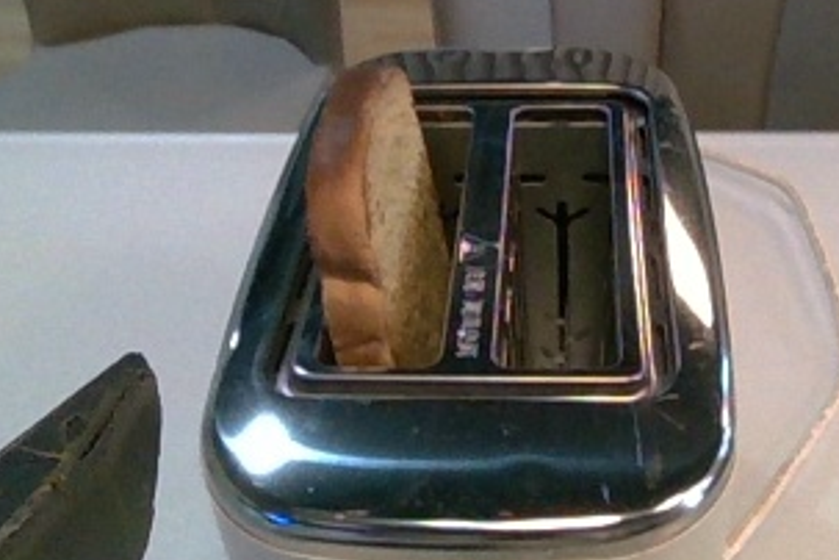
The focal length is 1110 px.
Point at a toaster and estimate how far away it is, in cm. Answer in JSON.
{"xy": [474, 544], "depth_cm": 27.1}
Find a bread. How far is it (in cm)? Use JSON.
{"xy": [375, 237], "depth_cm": 32.8}
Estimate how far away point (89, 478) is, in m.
0.08
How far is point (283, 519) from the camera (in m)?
0.28
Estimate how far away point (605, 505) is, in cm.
27.3
